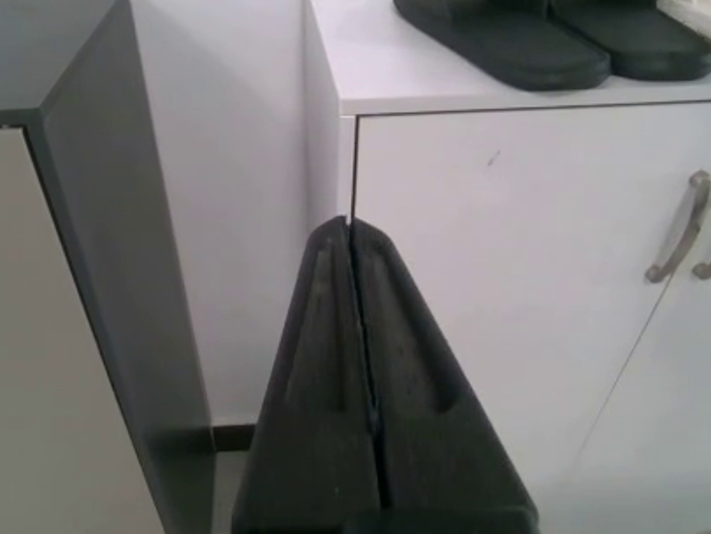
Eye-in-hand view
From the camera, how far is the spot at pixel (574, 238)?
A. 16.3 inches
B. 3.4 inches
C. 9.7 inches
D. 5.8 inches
A
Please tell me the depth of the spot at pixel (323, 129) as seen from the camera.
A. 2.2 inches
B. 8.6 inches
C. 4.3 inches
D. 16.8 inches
D
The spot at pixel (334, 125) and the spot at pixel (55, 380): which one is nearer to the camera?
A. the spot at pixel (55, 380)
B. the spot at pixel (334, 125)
B
